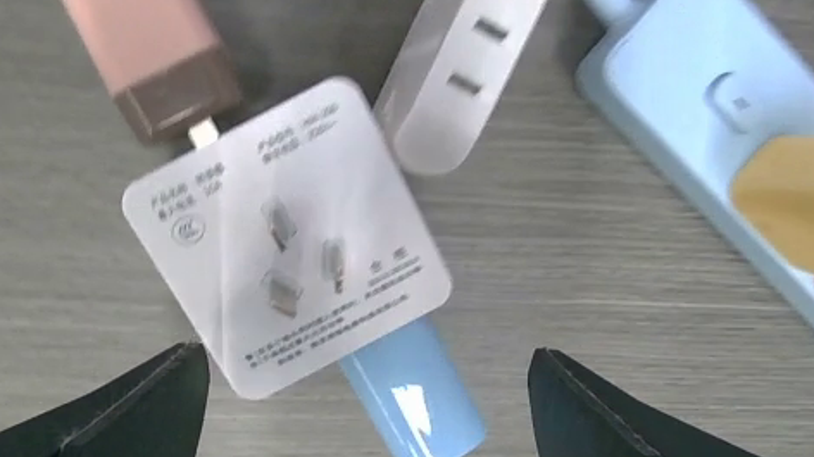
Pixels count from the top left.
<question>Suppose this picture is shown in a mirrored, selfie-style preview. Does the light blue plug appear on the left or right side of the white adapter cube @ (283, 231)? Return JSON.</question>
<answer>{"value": "left"}</answer>
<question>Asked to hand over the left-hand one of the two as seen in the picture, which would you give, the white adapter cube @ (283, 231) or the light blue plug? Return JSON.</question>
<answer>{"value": "the white adapter cube"}</answer>
